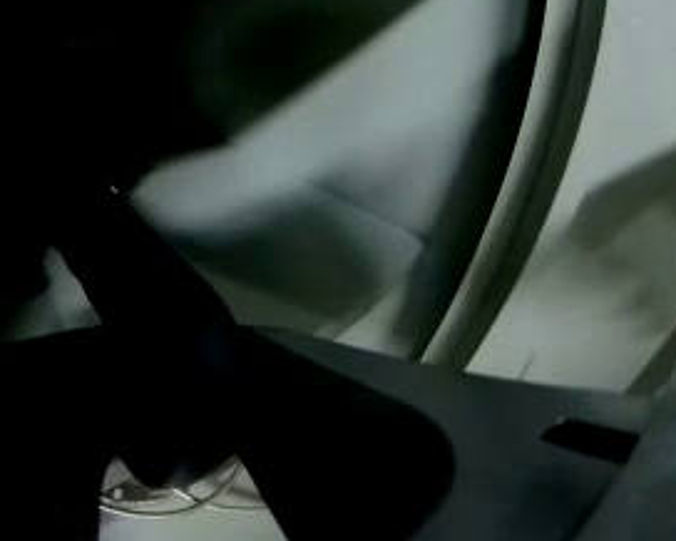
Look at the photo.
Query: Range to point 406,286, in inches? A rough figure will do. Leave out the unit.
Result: 11
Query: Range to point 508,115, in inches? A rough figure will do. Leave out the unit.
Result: 7
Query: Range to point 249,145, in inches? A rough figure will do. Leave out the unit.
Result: 12
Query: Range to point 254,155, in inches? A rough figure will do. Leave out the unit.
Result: 12
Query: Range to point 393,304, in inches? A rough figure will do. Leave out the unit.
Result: 11
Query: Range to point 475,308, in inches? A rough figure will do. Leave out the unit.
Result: 8
